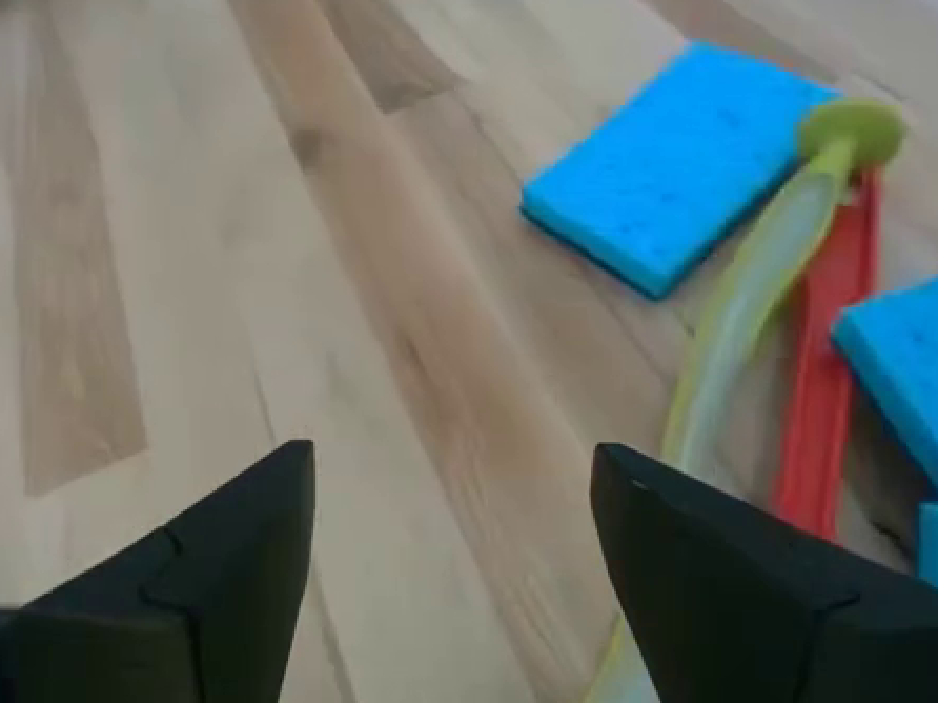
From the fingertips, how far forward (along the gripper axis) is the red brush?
10.2 centimeters

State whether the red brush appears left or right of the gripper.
right

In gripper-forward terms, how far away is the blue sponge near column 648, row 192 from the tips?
14.3 centimeters

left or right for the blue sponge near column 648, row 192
right

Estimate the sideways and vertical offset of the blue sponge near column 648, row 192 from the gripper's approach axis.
7.9 centimeters right; 2.5 centimeters up

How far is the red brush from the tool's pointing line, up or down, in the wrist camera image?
0.6 centimeters up

